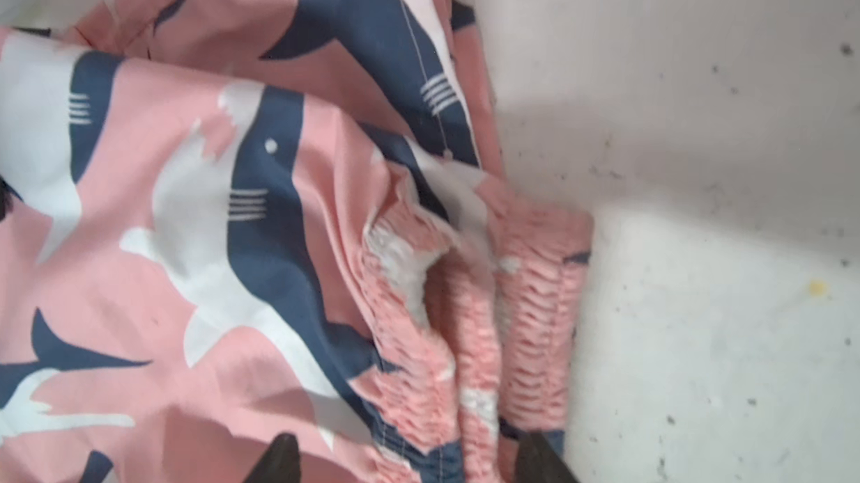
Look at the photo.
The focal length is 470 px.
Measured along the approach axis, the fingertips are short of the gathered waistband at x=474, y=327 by four centimetres.
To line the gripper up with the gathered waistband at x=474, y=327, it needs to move two centimetres to the right.
